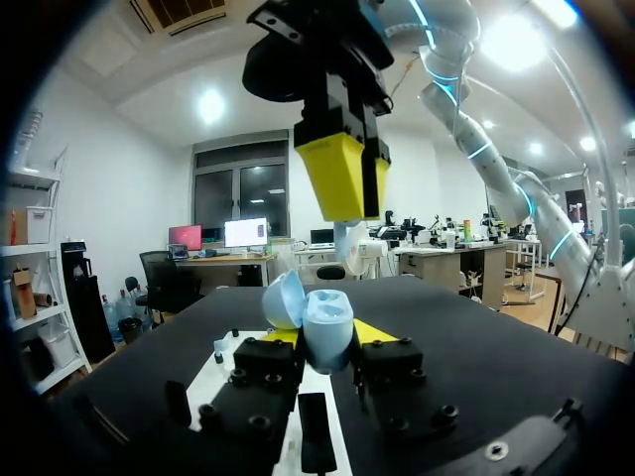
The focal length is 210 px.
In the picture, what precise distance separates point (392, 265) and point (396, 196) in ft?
3.11

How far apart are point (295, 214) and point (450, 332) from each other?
2619 millimetres

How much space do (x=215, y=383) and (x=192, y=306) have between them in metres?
0.35

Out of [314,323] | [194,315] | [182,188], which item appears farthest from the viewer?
[182,188]

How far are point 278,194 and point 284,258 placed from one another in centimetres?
90.8

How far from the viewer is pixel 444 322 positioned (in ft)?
0.98

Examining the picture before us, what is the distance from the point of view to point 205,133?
2.34m

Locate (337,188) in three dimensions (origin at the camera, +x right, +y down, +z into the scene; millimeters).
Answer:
(5, -23, 88)

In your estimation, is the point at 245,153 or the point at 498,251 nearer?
the point at 498,251

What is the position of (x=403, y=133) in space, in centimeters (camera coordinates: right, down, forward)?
(112.3, -160.2, 261.8)

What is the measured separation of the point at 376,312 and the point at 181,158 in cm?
360.5

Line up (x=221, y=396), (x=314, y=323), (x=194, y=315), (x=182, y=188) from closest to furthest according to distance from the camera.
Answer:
1. (x=221, y=396)
2. (x=314, y=323)
3. (x=194, y=315)
4. (x=182, y=188)

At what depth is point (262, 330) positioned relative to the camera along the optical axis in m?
0.33

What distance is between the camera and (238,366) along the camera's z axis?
0.07 metres

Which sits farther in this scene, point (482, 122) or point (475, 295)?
point (482, 122)

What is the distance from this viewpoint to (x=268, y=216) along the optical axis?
2.83 m

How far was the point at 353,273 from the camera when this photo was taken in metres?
1.24

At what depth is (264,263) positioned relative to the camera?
1945mm

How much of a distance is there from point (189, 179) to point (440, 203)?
3899 millimetres

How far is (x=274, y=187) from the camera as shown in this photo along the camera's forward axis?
111.37 inches

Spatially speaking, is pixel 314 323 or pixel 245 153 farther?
pixel 245 153

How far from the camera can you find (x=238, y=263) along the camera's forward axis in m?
1.92

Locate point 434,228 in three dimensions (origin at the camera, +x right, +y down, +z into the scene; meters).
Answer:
(1.322, -0.172, 2.333)
